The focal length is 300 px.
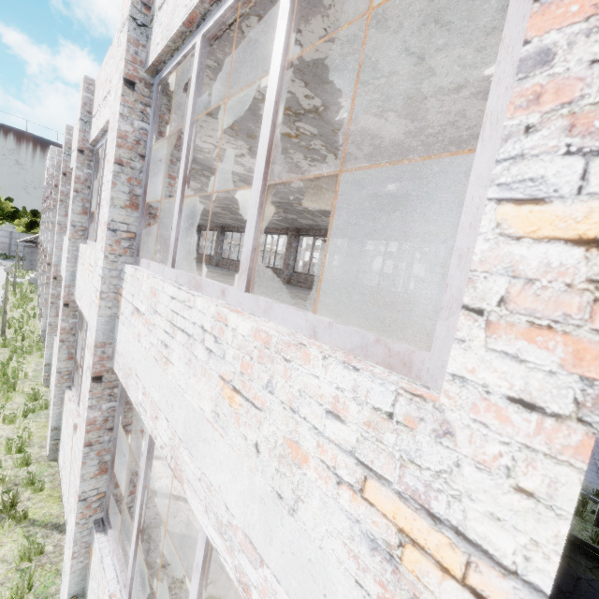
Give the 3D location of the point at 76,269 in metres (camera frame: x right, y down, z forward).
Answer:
(-5.23, -0.71, 7.02)

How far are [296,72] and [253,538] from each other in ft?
14.0

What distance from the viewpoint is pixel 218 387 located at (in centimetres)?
174

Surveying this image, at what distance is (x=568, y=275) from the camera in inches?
25.4

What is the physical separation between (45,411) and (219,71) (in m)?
10.9

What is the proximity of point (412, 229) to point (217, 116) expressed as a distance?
8.72 meters

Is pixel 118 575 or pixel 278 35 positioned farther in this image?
pixel 118 575

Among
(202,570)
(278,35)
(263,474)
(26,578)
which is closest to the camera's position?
(263,474)

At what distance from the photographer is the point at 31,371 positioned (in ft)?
38.2

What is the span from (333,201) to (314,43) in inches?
251

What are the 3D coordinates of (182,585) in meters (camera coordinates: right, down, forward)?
(-1.60, 3.89, 4.08)

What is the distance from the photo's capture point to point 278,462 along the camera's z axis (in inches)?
51.5

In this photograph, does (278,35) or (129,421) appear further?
(129,421)

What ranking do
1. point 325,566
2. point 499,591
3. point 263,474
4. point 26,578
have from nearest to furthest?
point 499,591
point 325,566
point 263,474
point 26,578

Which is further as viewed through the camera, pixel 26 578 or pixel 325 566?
pixel 26 578

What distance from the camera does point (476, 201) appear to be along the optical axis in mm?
894

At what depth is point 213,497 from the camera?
1.70 m

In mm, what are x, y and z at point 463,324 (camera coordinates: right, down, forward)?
(434, 66, 792)

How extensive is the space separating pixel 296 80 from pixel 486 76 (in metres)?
2.03

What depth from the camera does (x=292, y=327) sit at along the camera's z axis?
147 centimetres

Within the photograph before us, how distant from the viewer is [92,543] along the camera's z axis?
13.1 feet

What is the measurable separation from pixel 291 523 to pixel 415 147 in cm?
521

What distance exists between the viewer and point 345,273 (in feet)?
45.9
